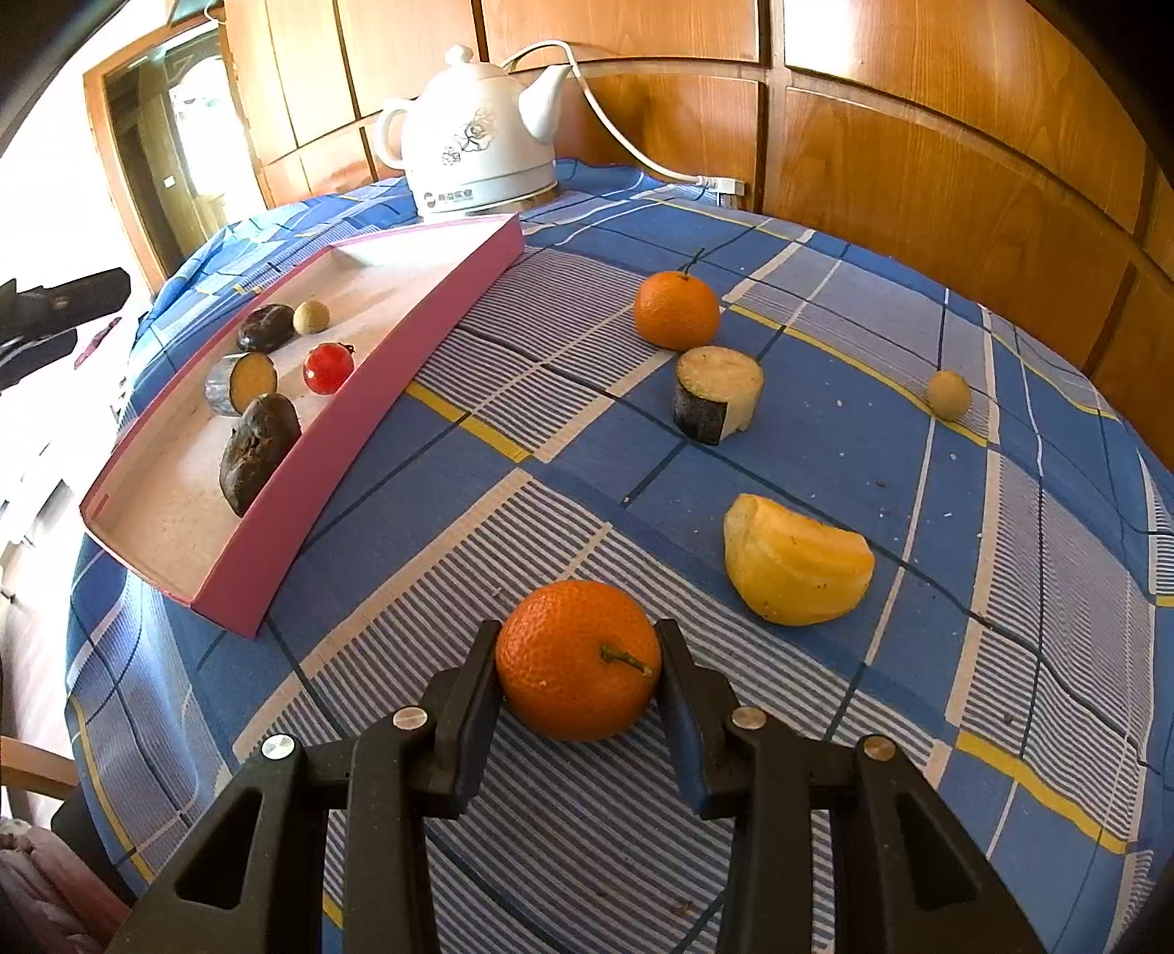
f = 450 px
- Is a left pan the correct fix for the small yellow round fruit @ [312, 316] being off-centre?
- Yes.
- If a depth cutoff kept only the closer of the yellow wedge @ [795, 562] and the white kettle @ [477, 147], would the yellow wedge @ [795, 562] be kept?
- Yes.
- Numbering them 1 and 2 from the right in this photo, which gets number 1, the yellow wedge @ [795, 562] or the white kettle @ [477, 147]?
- The yellow wedge.
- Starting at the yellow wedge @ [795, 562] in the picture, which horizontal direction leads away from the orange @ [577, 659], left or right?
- Right.
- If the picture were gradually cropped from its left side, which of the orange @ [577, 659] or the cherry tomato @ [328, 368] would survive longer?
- The orange.
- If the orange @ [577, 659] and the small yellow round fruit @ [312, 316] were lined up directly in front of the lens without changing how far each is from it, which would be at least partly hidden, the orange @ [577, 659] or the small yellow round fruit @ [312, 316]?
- The small yellow round fruit.
